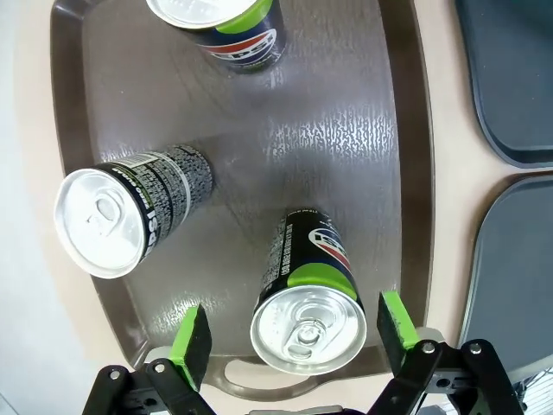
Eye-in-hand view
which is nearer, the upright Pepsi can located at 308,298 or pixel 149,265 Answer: The upright Pepsi can located at 308,298.
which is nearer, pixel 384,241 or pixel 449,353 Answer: Pixel 449,353.
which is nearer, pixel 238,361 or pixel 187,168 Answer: Pixel 187,168.
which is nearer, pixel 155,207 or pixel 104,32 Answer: Pixel 155,207.
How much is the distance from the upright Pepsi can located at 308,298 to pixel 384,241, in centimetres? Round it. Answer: Approximately 14cm.
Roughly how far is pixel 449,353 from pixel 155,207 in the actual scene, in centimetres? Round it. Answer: Approximately 13cm.
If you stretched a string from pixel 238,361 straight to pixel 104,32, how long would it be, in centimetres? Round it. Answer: Approximately 33cm.
